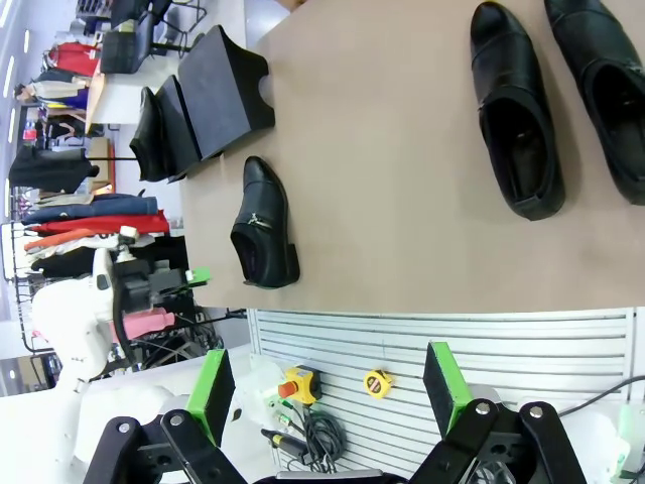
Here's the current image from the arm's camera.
how about the spot at pixel [433, 44], is it farther than 110 centimeters from the camera
Nope
Can you estimate how far the spot at pixel [288, 294] is from the spot at pixel [433, 44], in centimeters? Roughly is fine. Number only.
52
What's the distance to the spot at pixel [555, 341] from the camera position, in centimeters? Roughly is fine. Number only.
48
How far into the scene is the spot at pixel [482, 160], counting from the camera, in centimeters? Roughly is fine. Number only.
42
Work out how much farther the spot at pixel [288, 294] lies from the camera than the spot at pixel [316, 50] does. Give it in centimeters. Roughly is fine. Number only.
13
What is the depth value of the spot at pixel [341, 464], in centimeters? Roughly is fine. Number only.
87
What depth would a depth sensor at the camera report for the spot at pixel [583, 362], in centimeters? Roughly is fine. Number only.
44
